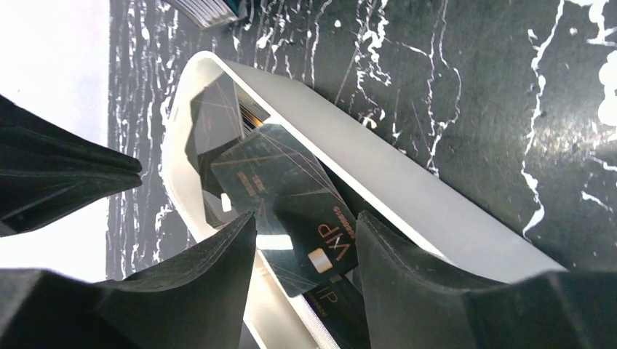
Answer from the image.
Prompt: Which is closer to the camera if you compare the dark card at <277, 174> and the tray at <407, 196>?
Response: the tray

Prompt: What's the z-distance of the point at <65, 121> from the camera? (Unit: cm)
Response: 54.8cm

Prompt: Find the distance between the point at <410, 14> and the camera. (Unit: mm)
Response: 182mm

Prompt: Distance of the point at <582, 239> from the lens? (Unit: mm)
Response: 132mm

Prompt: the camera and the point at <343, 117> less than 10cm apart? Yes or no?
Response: no

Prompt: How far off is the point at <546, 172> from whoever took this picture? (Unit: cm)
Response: 14.0cm

